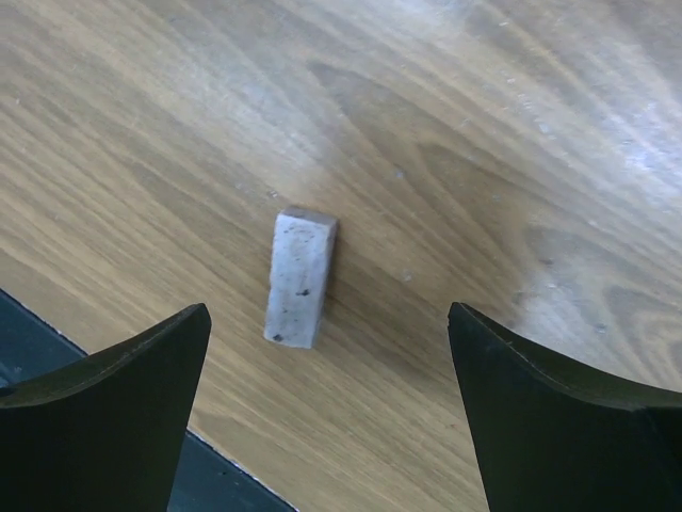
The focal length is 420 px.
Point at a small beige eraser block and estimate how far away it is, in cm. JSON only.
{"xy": [299, 275], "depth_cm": 15.6}
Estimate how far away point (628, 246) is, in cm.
13.5
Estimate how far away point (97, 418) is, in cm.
8.1
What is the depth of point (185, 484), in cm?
23.7
